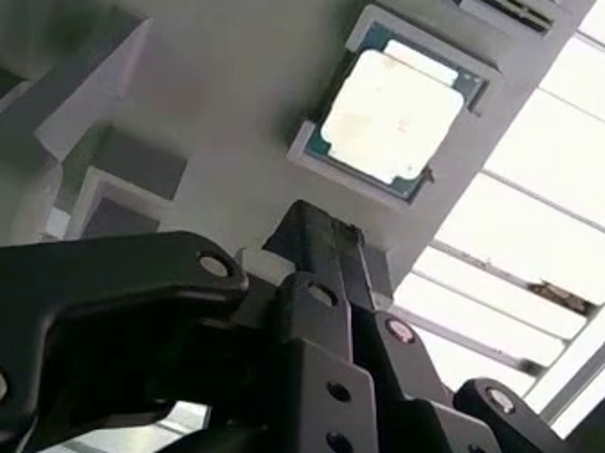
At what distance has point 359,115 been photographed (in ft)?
0.890

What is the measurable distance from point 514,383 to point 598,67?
15.7cm

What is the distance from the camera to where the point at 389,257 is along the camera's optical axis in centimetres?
31.6

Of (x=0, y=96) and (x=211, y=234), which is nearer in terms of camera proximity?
(x=0, y=96)

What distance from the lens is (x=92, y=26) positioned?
10.67 inches

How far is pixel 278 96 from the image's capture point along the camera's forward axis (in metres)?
0.283

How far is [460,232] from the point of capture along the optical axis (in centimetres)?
31.7

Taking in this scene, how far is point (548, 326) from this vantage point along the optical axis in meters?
0.341

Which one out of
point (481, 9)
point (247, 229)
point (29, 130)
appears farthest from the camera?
point (247, 229)

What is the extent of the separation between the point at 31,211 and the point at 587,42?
0.220 metres

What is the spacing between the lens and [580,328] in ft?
1.126

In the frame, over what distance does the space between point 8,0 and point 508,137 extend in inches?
7.94

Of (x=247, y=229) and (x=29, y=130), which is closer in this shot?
(x=29, y=130)

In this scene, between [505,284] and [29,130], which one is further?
[505,284]

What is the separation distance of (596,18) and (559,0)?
22 millimetres

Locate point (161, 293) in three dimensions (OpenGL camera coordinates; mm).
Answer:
(-20, -10, -100)

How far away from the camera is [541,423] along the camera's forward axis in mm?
116

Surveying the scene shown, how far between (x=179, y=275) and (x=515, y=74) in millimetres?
208

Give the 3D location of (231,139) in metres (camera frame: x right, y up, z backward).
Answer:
(-0.029, 0.035, -0.291)

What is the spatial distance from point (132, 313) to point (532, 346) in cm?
28.6

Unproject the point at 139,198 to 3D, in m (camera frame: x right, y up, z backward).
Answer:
(-0.060, 0.010, -0.260)

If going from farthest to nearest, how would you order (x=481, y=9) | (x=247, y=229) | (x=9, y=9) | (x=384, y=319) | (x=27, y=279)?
(x=247, y=229), (x=9, y=9), (x=481, y=9), (x=384, y=319), (x=27, y=279)

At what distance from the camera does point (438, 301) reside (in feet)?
1.098
